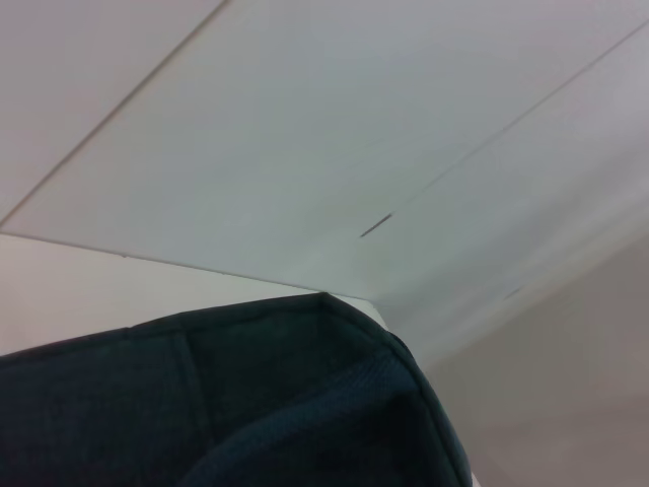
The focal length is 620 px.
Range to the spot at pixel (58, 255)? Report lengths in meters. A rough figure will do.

roughly 0.44 meters

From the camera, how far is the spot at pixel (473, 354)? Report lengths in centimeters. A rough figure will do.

roughly 167 centimeters

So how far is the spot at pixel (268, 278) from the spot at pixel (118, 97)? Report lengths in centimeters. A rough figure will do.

roughly 35 centimeters

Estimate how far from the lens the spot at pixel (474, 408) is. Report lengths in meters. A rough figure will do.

roughly 1.64 meters

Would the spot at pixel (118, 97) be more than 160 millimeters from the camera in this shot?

yes

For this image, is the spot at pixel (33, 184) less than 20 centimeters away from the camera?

no

